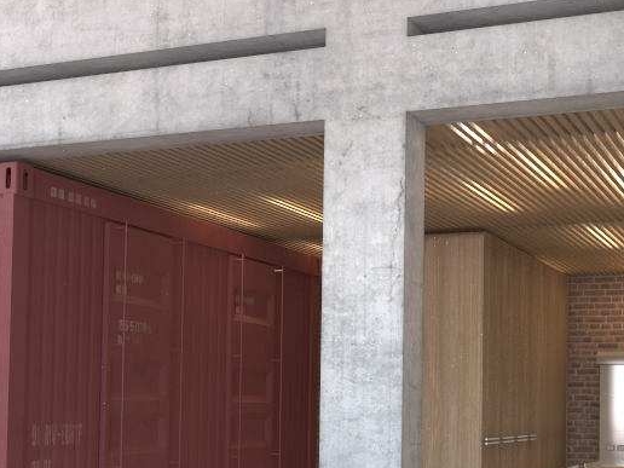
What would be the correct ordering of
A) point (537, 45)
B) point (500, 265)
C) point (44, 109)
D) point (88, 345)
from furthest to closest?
point (500, 265) → point (88, 345) → point (44, 109) → point (537, 45)

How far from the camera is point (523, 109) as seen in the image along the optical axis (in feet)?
20.3

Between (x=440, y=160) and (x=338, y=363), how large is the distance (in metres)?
1.99

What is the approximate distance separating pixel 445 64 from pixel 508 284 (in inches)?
197

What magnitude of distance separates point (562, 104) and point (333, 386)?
2.10m

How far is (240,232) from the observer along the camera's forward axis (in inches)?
428

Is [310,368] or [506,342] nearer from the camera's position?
[506,342]

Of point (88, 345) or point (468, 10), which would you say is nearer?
point (468, 10)

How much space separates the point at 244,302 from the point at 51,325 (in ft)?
9.30

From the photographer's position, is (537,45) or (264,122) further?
(264,122)

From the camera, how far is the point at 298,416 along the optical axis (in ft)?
37.3

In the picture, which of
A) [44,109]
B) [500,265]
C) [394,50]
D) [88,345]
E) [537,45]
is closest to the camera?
[537,45]

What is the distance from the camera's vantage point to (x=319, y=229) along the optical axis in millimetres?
10570

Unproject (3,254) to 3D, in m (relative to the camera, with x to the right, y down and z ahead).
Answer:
(-2.14, 0.16, 7.63)

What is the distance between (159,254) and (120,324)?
0.82m

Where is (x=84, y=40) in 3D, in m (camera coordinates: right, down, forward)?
(-1.50, -1.27, 7.44)

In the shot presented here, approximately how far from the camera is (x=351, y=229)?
20.9 feet

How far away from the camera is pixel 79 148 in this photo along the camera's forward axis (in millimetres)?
7497

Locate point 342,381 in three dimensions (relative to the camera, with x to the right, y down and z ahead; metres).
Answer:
(0.18, 0.87, 6.23)

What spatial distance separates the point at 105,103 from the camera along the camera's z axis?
7.29 m

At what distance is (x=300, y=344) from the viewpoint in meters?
11.5

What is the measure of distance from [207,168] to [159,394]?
2157 mm

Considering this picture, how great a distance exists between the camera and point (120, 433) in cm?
854
